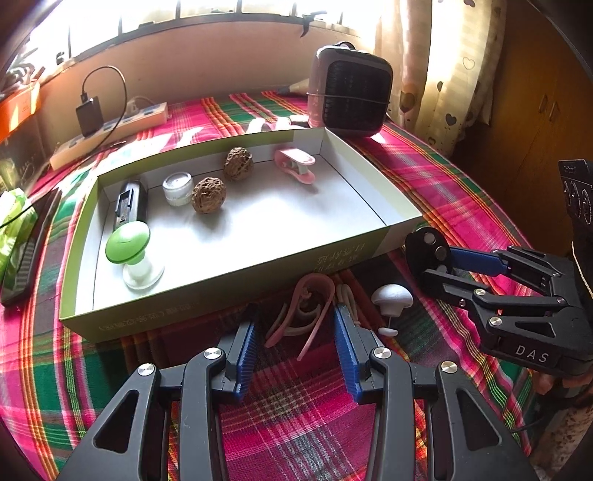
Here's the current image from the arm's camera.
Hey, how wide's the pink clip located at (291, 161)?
0.025 m

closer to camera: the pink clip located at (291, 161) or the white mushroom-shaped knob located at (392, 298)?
the white mushroom-shaped knob

